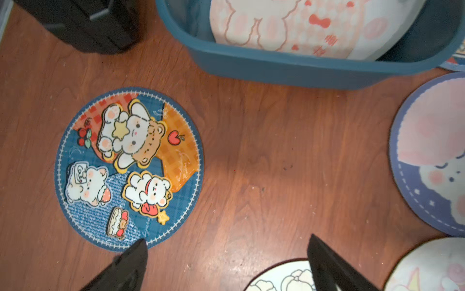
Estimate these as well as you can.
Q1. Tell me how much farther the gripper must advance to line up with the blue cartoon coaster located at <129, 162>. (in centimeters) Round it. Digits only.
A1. 11

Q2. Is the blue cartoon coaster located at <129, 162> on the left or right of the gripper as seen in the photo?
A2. left

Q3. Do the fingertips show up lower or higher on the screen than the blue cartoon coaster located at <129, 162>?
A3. lower

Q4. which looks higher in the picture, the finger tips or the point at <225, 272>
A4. the finger tips

